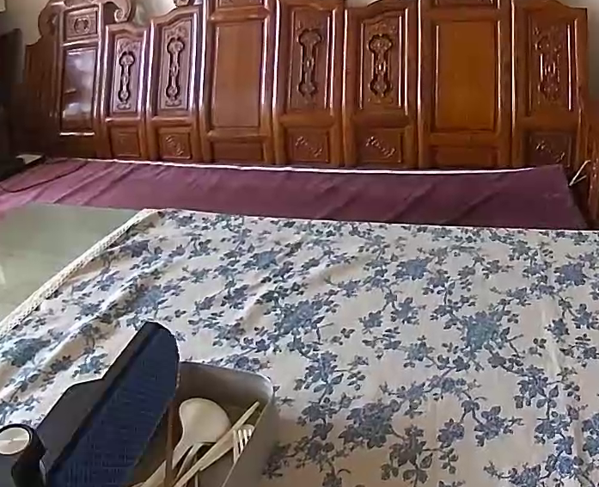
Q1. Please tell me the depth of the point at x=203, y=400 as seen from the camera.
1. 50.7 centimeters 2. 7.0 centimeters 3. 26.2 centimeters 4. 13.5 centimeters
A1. 1. 50.7 centimeters

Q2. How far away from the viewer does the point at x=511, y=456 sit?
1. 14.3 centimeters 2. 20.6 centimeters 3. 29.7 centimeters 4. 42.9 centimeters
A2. 4. 42.9 centimeters

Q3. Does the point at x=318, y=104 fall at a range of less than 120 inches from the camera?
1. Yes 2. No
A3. 1. Yes

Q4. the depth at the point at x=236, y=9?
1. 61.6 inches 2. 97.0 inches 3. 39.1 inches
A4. 1. 61.6 inches

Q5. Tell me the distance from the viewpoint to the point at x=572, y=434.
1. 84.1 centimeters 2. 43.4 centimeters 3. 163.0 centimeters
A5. 2. 43.4 centimeters

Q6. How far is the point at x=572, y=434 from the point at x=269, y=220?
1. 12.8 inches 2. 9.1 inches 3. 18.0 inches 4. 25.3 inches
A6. 4. 25.3 inches

